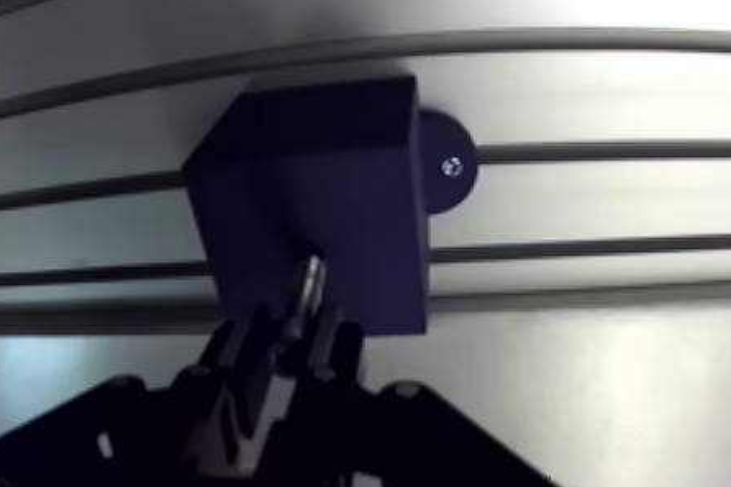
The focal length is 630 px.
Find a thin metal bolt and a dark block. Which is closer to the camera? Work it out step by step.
Thin metal bolt: at (451, 164), depth: about 25.1 cm
Dark block: at (302, 166), depth: about 19.1 cm
Depths: 19.1 < 25.1
Answer: dark block
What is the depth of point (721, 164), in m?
0.26
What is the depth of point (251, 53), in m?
0.24
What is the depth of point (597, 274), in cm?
29.5
